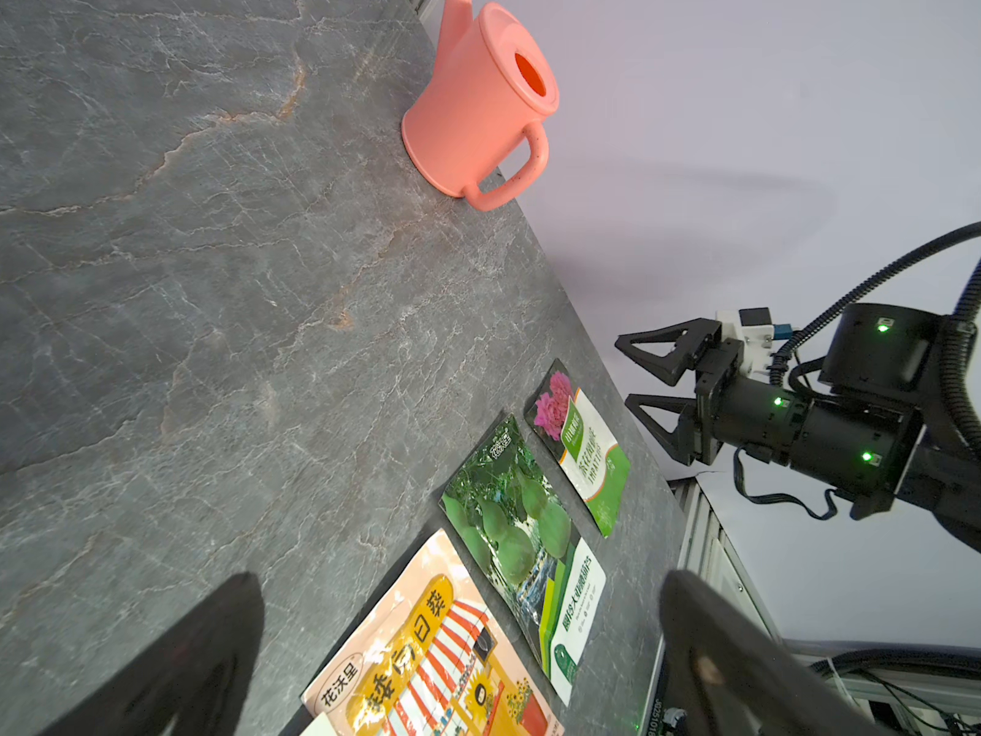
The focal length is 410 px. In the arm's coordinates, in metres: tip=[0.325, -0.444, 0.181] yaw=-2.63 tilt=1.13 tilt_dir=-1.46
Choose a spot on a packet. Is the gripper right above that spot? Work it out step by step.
Packet: pixel (425, 670)
Spot straight below the gripper: (246, 604)
Error right in the picture ≈ 0.108 m
Error up in the picture ≈ -0.032 m
Picture right, in the arm's axes = (cos(yaw), sin(yaw)) = (cos(-2.63), sin(-2.63)) = (-0.872, -0.490)
Picture up, in the arm's axes = (-sin(yaw), cos(yaw)) = (0.490, -0.872)
Move = error right × picture right + error up × picture up = 0.108 × (-0.872, -0.490) + (-0.032) × (0.490, -0.872) = (-0.110, -0.025) m
New position = tip + move = (0.325, -0.444) + (-0.110, -0.025) = (0.215, -0.469) m
Distance to move = √((-0.110)² + (-0.025)²) = 0.113 m
Lined up (within 0.02 m)? 0.113 ≥ 0.02, so no
